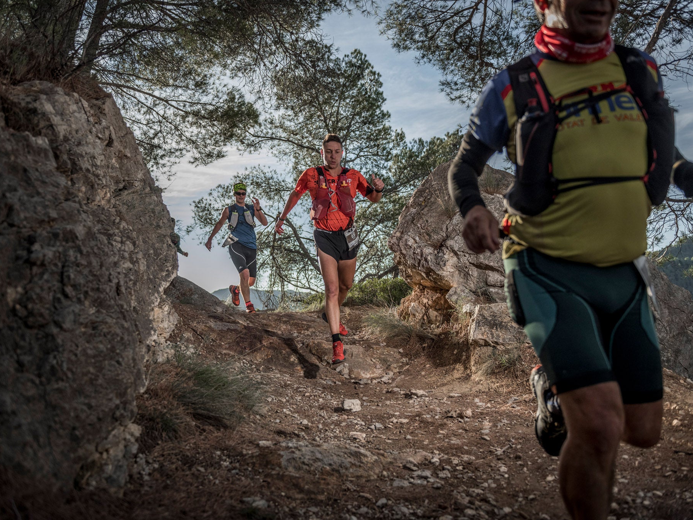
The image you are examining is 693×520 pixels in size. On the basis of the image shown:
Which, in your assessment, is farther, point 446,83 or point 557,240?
point 446,83

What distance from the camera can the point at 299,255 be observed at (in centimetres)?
1462

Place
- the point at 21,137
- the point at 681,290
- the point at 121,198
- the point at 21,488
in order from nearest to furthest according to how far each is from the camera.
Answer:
the point at 21,488, the point at 21,137, the point at 121,198, the point at 681,290

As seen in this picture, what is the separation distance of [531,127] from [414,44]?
711cm

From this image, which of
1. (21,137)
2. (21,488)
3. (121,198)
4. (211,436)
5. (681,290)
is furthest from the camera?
(681,290)

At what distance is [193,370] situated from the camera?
139 inches

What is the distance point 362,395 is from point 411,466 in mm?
2036

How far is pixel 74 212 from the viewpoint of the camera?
7.65 feet

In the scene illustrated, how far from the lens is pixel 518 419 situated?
4.02 metres

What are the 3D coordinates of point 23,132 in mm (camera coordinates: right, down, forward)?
(-1642, -649, 2383)

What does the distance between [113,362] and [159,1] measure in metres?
5.98

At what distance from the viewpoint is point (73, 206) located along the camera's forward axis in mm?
2358

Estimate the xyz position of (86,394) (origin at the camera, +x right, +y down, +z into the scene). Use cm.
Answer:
(-110, 57, 199)

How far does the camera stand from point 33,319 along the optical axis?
76.8 inches

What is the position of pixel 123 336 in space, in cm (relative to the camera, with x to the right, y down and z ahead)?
(-107, 37, 226)

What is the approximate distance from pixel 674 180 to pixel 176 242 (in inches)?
181

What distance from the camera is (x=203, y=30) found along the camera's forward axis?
22.5 feet

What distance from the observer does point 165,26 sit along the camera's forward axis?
6755 mm

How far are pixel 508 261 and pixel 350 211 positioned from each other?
388 centimetres

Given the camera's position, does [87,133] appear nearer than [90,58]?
Yes

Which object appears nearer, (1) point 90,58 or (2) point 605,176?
(2) point 605,176

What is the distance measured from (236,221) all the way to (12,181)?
24.3 feet

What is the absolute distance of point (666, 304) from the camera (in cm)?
715
